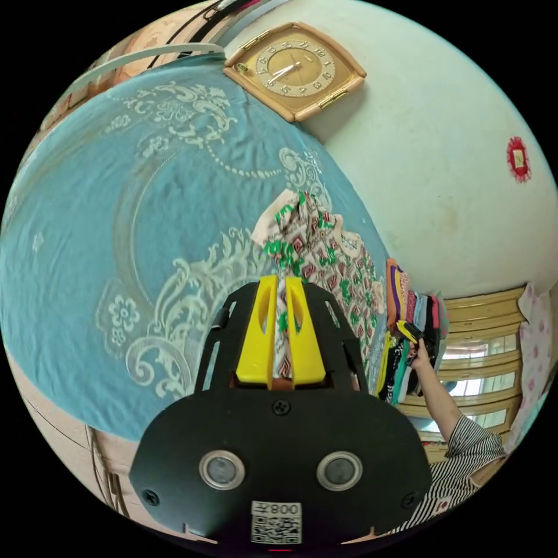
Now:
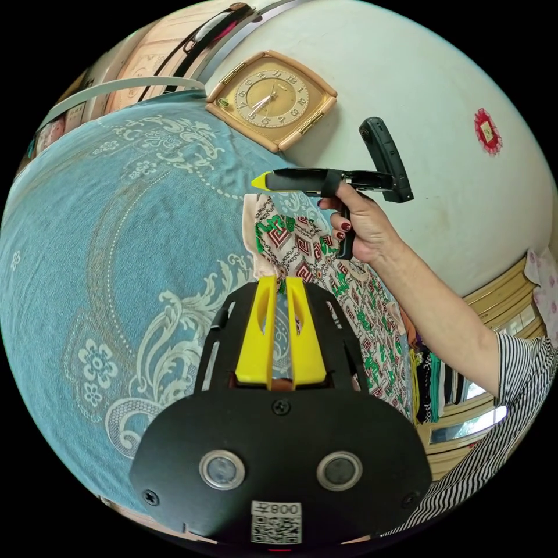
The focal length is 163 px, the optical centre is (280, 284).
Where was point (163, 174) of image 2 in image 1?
[175, 150]
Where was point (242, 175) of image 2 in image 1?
[251, 148]
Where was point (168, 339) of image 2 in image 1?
[179, 293]
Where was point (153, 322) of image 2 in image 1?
[168, 281]
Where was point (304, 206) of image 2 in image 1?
[309, 181]
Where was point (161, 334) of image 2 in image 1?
[173, 290]
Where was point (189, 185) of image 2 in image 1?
[199, 162]
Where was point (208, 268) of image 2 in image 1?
[212, 238]
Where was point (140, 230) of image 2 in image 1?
[157, 206]
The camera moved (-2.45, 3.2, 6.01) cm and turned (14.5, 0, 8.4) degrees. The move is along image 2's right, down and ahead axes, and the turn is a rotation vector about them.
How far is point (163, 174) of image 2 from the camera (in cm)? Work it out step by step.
Match in image 1: (175, 150)
Lens distortion: too large to triangulate
Depth by eye ≈ 21.2 cm
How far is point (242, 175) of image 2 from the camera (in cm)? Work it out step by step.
Match in image 1: (251, 148)
Lens distortion: too large to triangulate
Depth by eye ≈ 36.2 cm
